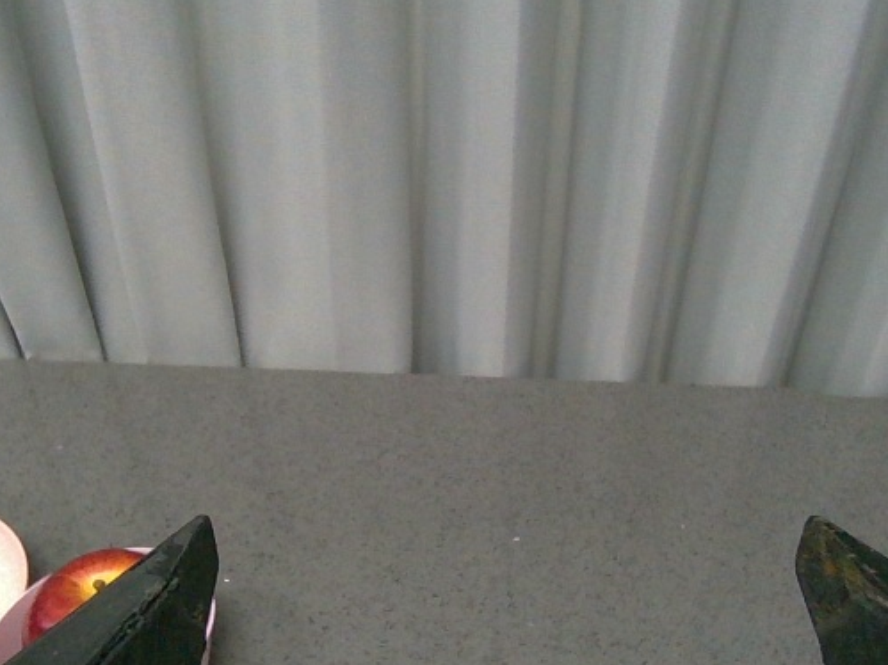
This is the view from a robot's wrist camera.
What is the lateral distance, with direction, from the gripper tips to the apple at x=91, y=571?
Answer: 19.6 centimetres left
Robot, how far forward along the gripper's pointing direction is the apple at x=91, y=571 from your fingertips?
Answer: 20.3 centimetres
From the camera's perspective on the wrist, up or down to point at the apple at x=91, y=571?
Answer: down
